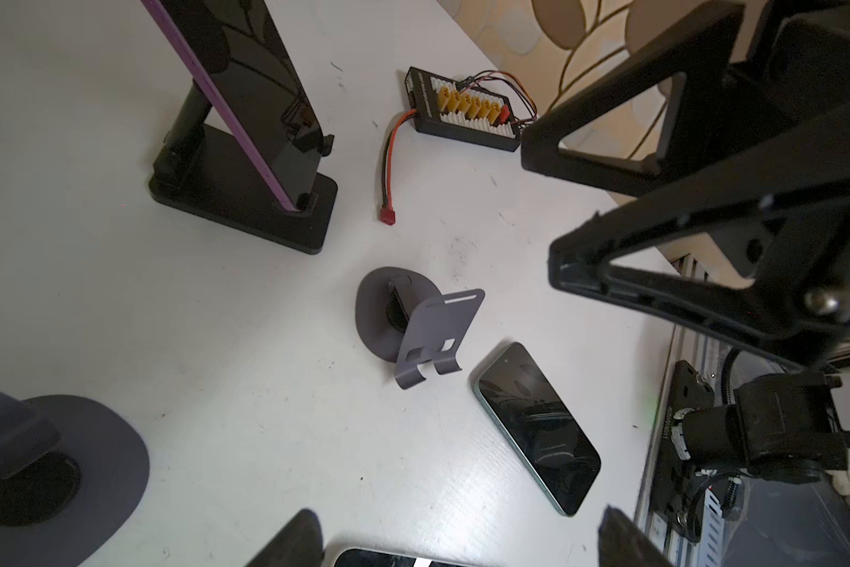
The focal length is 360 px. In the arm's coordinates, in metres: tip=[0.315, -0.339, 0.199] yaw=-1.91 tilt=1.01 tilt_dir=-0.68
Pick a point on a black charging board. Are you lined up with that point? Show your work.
Black charging board: at (463, 108)
Where the gripper would land if lowered vertically: (331, 522)
Offset right in the image ≈ 0.082 m
Offset up in the image ≈ 0.394 m
Image right, in the arm's axes = (cos(yaw), sin(yaw)) = (cos(-1.91), sin(-1.91)) = (-0.333, -0.943)
Image up, in the arm's axes = (-sin(yaw), cos(yaw)) = (0.943, -0.333)
Move = offset right * image right + offset up * image up = 0.082 * (-0.333, -0.943) + 0.394 * (0.943, -0.333) = (0.344, -0.209) m
Goal = tip + move = (0.315, -0.339) + (0.344, -0.209) = (0.659, -0.548) m
Length of the move = sqrt(0.344^2 + (-0.209)^2) = 0.403 m
Lined up (within 0.02 m)? 0.403 >= 0.02, so no
